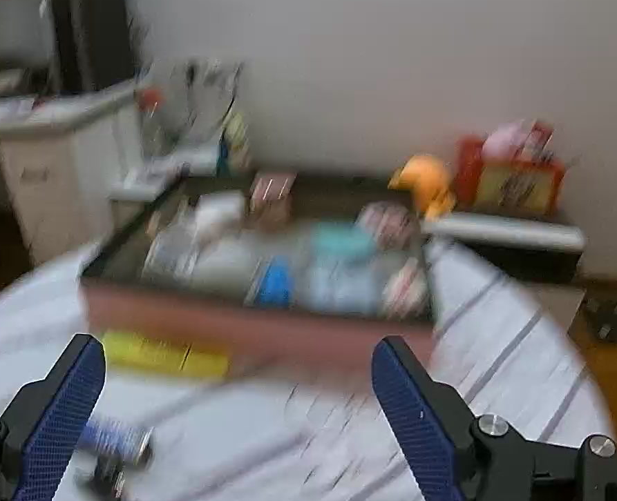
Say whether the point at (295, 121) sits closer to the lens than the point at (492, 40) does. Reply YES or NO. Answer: NO.
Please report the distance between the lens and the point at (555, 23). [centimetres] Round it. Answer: Approximately 109 centimeters.
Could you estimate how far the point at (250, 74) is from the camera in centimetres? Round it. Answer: Approximately 135 centimeters.
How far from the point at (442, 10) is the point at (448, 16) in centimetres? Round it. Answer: Approximately 3 centimeters.
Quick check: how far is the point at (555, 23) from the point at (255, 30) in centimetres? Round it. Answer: Approximately 102 centimeters.
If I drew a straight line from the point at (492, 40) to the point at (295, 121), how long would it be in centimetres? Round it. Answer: Approximately 74 centimeters.
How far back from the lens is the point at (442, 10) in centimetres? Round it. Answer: Approximately 115 centimeters.
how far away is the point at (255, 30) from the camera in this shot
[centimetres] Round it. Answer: Approximately 127 centimeters.
